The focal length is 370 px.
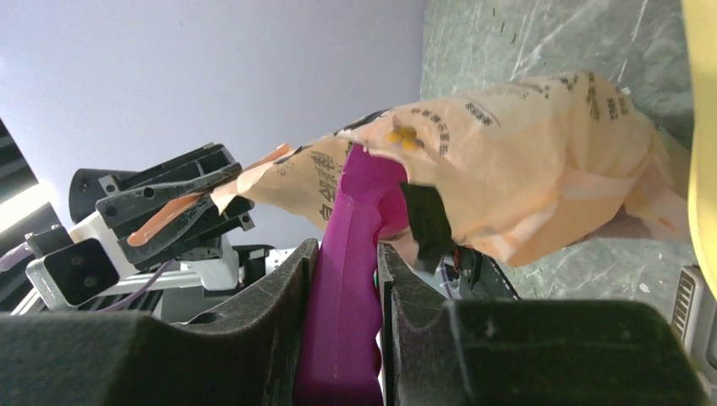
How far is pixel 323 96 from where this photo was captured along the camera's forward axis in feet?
2.500

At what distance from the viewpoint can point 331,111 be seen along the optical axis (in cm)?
78.1

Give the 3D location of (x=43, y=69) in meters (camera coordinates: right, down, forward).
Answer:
(-0.619, -0.253, 0.699)

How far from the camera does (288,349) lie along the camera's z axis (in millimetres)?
80

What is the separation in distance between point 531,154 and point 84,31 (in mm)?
821

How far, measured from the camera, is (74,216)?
1.072ft

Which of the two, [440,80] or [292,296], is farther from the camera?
[440,80]

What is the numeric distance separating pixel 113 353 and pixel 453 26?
2.040 feet

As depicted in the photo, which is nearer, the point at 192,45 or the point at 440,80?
the point at 440,80

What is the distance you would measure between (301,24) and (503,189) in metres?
0.632

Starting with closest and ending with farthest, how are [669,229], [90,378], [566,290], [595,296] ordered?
[90,378]
[669,229]
[595,296]
[566,290]

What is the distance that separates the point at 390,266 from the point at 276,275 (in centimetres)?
3.3

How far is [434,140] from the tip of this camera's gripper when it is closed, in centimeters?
7.1

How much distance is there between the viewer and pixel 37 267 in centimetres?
25.3

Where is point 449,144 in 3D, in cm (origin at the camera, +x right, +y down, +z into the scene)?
(4.2, -2.8, 18.2)

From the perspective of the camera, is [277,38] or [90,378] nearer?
[90,378]

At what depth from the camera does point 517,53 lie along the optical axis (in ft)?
1.301

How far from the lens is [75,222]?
327 mm

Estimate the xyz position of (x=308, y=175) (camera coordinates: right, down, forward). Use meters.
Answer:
(-0.031, -0.014, 0.201)

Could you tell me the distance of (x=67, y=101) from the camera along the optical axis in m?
0.732

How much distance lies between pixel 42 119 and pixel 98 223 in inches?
26.73

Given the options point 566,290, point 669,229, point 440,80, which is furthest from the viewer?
point 440,80

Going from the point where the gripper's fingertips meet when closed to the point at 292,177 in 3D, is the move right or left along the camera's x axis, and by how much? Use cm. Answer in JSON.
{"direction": "left", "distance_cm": 3.4}

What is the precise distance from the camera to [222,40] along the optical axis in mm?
691

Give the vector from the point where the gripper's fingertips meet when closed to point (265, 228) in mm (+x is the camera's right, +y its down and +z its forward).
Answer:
(-245, 51, 777)

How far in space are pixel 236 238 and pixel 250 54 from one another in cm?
46.1

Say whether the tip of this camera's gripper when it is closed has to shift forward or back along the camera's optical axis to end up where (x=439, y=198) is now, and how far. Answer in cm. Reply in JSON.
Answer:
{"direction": "forward", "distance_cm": 2.7}
